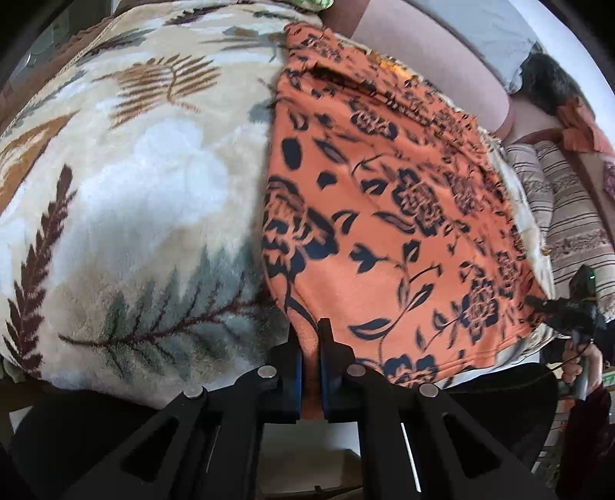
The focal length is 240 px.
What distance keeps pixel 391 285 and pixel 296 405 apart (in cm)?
14.5

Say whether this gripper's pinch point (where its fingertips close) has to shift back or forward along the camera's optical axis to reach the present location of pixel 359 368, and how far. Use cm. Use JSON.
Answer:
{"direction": "back", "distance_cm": 5.0}

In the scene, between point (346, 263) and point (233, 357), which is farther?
point (346, 263)

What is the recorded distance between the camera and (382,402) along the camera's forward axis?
6.2 cm

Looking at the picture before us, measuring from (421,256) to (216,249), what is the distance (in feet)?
0.60

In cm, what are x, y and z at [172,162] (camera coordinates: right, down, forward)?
(-9.0, -6.9, 12.9)

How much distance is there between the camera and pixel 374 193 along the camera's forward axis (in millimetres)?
215

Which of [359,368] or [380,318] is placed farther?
[380,318]

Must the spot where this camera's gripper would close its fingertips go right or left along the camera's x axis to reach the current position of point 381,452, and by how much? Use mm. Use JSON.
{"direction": "right", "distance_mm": 19}

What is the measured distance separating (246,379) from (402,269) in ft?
0.55

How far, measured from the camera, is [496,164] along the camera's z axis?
436 mm

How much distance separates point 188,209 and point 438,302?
0.733 ft

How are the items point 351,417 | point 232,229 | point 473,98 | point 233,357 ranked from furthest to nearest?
point 473,98
point 232,229
point 233,357
point 351,417

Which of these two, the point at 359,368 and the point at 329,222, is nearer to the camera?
the point at 359,368

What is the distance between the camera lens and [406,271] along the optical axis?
20.0 cm

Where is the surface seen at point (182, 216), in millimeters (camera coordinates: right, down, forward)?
(-75, -29, 126)

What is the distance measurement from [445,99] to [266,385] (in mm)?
731

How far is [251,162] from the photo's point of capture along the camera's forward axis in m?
0.17

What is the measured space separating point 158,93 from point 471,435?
28.0cm

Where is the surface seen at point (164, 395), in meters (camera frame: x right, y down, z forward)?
(-0.080, 0.073, 0.100)

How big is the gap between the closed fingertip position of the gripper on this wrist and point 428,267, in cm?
14.6

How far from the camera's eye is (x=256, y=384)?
74mm

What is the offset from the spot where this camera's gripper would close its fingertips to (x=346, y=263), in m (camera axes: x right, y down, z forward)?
(0.031, -0.036, 0.049)

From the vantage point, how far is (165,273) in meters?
0.12

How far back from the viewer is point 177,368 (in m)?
0.10

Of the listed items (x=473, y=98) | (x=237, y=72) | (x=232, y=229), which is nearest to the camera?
(x=232, y=229)

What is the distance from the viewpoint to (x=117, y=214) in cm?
10.2
